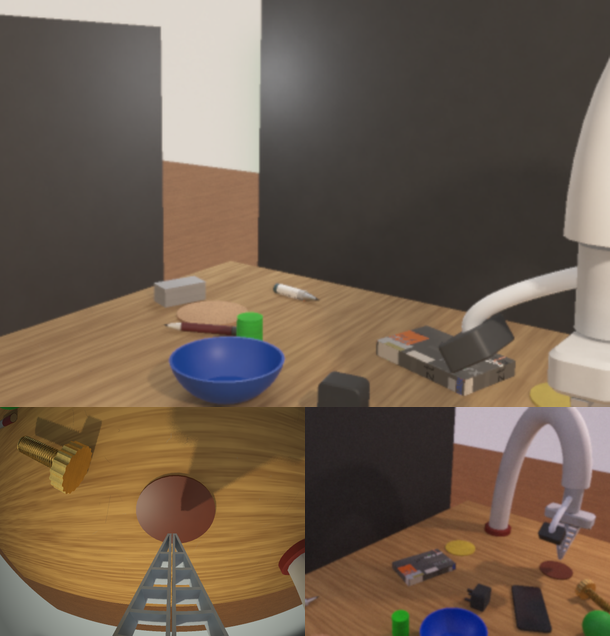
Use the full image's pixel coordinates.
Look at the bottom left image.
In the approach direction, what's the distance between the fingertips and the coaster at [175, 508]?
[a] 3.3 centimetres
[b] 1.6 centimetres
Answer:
[a]
